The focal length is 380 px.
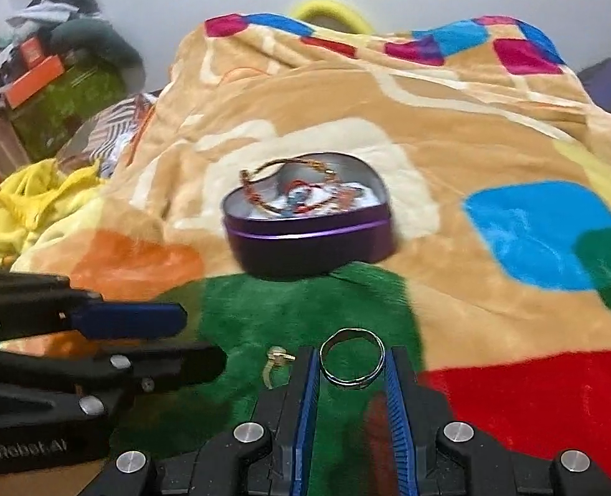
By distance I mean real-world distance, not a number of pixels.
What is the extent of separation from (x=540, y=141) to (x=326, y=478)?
0.973ft

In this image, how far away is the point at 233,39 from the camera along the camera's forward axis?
640 millimetres

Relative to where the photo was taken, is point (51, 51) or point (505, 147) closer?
point (505, 147)

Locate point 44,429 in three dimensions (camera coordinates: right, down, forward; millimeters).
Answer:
(-70, 45, 75)

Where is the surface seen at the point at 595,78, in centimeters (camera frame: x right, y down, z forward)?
(99.2, -61.9, 97.0)

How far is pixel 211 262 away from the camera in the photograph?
249 millimetres

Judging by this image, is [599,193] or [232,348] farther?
[599,193]

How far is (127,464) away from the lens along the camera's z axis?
0.214 feet

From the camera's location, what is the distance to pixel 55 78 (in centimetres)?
126.5

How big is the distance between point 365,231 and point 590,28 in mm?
1521

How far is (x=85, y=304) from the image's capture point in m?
0.156

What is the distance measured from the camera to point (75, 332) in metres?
0.177

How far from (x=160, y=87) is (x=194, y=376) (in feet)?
6.138

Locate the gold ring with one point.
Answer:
[276,361]

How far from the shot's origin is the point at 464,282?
7.24 inches

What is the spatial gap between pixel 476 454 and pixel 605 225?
0.210 metres

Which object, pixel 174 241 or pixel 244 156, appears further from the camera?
pixel 244 156

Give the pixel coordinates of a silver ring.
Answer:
(352, 358)

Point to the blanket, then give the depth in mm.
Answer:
(513, 239), 200 mm

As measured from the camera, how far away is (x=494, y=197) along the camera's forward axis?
0.762ft
